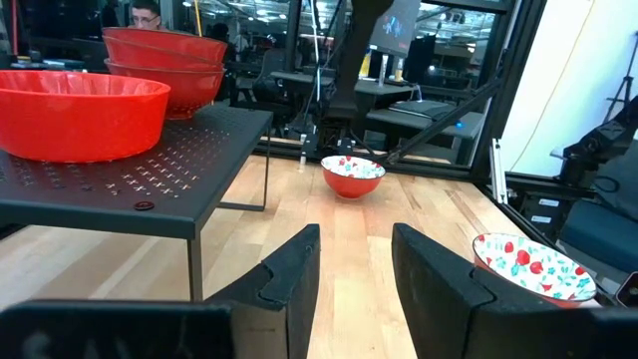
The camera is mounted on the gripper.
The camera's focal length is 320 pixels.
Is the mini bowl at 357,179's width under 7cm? No
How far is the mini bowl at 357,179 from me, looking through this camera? 54.8cm
